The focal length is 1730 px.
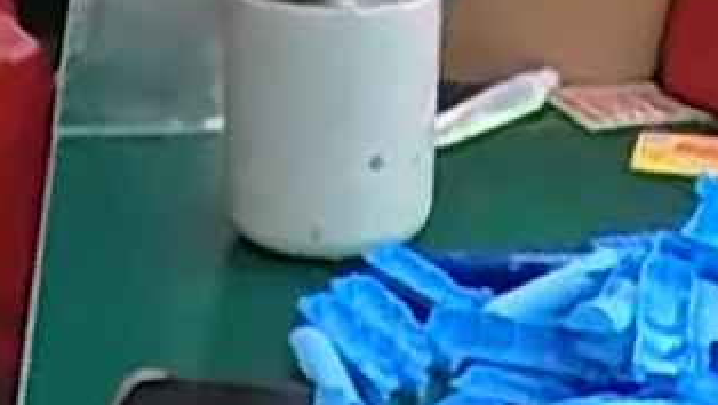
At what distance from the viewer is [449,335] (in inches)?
24.42

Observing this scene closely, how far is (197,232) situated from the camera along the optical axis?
721 millimetres

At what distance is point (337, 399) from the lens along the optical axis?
56.2 cm

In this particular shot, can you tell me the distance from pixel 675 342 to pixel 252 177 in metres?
0.21

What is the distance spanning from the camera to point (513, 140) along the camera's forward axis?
0.92m

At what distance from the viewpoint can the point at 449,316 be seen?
63.4 centimetres

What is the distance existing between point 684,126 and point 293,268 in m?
0.28

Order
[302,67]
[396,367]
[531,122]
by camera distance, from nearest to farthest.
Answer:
[396,367]
[302,67]
[531,122]

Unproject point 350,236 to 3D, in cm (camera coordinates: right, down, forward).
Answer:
(-0.3, 1.4, 69.4)

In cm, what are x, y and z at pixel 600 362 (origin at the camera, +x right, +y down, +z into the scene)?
(7.9, 5.2, 56.3)

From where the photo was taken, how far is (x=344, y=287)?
661 mm

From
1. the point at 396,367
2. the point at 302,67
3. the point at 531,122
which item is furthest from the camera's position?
the point at 531,122

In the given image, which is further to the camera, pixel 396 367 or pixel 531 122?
pixel 531 122

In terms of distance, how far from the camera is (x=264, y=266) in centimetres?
70.8

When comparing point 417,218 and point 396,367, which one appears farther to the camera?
point 417,218

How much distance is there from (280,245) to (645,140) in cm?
26.3

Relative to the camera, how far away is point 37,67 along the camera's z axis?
2083 millimetres

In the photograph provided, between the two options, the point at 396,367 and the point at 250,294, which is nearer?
the point at 396,367

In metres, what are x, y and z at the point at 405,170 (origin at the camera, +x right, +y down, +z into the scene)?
(0.019, -0.013, 0.696)

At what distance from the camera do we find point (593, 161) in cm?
89.9

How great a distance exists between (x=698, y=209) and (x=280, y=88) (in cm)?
16.7

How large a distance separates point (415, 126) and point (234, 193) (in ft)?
0.27
